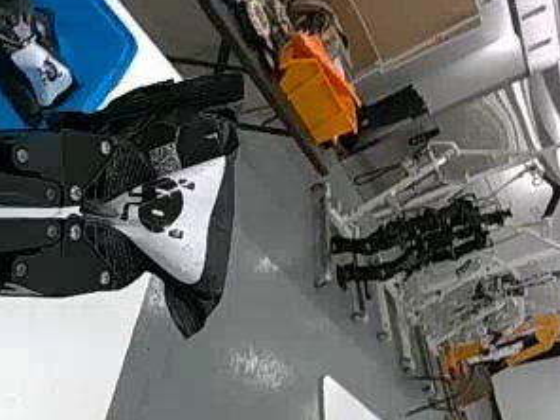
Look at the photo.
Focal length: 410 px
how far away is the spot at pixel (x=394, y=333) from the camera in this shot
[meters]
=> approximately 4.16 meters
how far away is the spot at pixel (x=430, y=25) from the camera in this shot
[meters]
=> approximately 3.31 meters
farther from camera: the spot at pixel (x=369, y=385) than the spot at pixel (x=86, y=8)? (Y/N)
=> Y
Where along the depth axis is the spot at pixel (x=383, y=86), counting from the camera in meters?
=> approximately 4.95 meters
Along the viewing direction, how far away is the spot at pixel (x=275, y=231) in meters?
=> approximately 2.68 meters
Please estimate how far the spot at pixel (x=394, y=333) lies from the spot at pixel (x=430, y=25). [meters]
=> approximately 2.89 meters
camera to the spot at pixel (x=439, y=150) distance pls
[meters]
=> approximately 3.49 meters
